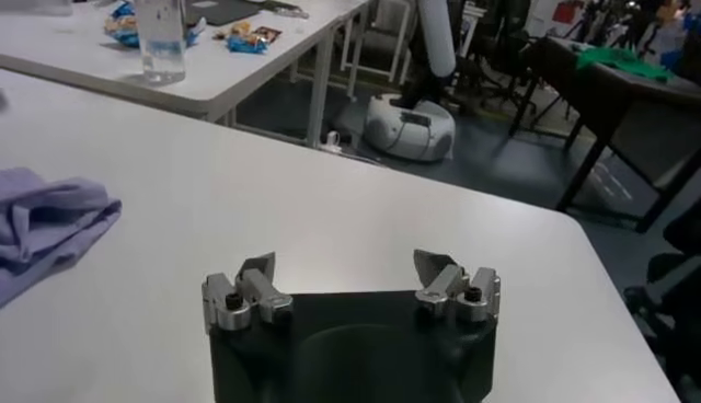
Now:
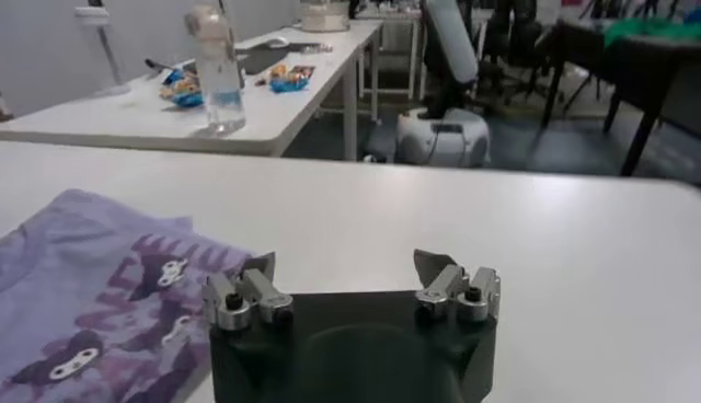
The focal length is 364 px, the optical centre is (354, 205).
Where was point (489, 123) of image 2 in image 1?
[457, 121]
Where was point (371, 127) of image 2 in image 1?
[345, 103]
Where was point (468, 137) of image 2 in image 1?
[433, 132]
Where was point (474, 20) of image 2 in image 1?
[465, 15]
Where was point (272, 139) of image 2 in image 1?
[206, 100]
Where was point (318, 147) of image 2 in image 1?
[286, 113]
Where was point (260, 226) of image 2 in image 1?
[156, 188]
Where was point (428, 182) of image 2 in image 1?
[343, 173]
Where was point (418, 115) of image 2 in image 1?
[391, 101]
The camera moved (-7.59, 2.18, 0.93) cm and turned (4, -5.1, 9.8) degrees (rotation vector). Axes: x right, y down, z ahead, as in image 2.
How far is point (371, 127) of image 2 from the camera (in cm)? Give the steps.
Same point in image 1: (345, 103)
Lens distortion: small
With the camera's turn undone = (345, 103) rotated by (-4, 5.1, -9.8) degrees = (362, 130)
Parallax in x = 362 - 371 = -9 px, too small to triangulate
Depth: about 293.7 cm
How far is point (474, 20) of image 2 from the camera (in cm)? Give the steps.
Same point in image 1: (465, 15)
Lens distortion: small
With the camera's turn undone = (465, 15) rotated by (-4, 5.1, -9.8) degrees = (465, 23)
Parallax in x = 465 - 474 = -9 px, too small to triangulate
Depth: about 323.7 cm
